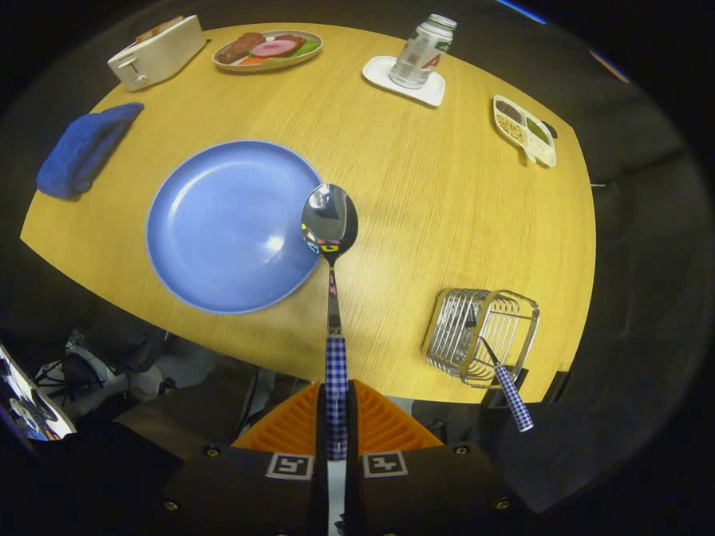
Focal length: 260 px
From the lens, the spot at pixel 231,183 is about 10 inches away.
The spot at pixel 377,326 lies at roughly 11 inches from the camera.
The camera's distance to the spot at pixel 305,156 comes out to 11 inches.
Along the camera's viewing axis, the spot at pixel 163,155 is 10 inches out.
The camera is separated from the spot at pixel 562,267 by 13 inches.
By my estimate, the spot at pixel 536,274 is 13 inches from the camera.
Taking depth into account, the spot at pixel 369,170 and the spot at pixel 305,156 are 3 inches apart.
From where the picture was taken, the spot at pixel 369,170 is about 12 inches away.
